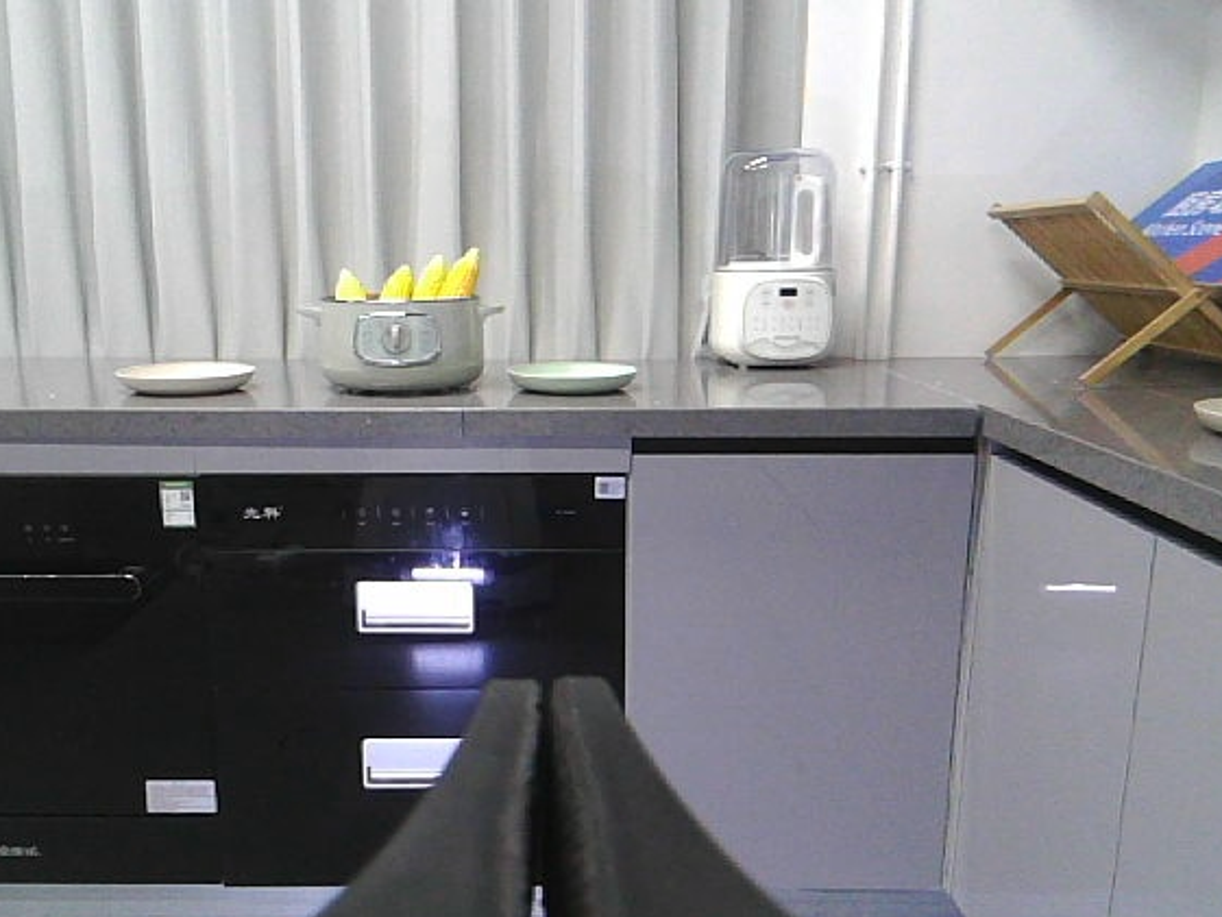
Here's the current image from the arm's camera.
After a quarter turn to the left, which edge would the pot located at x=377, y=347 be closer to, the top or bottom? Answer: Bottom
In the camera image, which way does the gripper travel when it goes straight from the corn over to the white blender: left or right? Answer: Right
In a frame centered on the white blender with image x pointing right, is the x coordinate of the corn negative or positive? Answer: Negative
